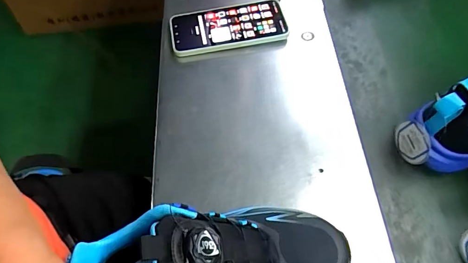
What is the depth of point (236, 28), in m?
0.50
